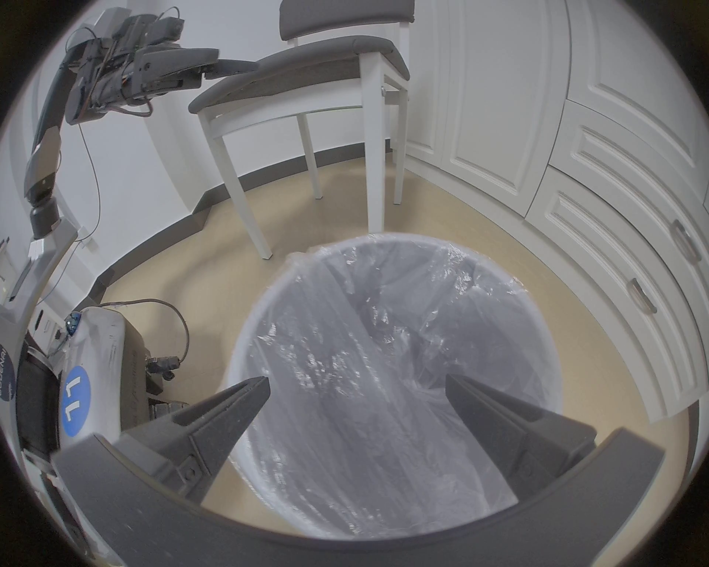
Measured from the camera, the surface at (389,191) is 75.4 cm away.
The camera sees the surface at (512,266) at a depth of 44.6 cm.
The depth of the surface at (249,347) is 11.9 cm.
